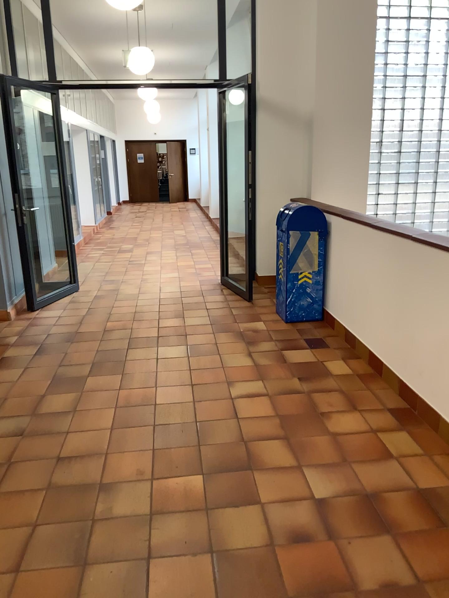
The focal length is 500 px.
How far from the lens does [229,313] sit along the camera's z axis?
16.1ft

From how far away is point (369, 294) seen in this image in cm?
368

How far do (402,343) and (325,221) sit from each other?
157 centimetres

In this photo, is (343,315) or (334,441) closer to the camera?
(334,441)

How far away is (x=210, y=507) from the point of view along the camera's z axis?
2.22 meters

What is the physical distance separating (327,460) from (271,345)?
1.62 m

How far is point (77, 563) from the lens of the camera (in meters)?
1.91

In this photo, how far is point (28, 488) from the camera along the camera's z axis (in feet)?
7.75

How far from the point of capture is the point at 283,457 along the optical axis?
256cm

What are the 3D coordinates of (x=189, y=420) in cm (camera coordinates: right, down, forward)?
(-20, 76, 294)

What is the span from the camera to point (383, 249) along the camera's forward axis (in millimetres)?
3396

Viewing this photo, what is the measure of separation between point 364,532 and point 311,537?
0.23 metres

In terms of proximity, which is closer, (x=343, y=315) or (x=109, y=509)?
(x=109, y=509)

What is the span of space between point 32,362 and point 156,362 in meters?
0.96

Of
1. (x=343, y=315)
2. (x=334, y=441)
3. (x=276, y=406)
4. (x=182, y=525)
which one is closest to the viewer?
(x=182, y=525)

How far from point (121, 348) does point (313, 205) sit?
2.14 m

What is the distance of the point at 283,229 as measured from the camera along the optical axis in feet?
15.2

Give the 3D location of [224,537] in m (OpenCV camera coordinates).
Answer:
(0.00, 1.01, 2.04)

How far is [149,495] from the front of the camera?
2.30m

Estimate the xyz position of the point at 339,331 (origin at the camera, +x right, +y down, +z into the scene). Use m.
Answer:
(1.01, 0.34, 4.32)

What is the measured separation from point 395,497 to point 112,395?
6.04 feet

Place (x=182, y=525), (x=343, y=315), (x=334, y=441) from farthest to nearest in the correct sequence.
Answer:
(x=343, y=315) > (x=334, y=441) > (x=182, y=525)
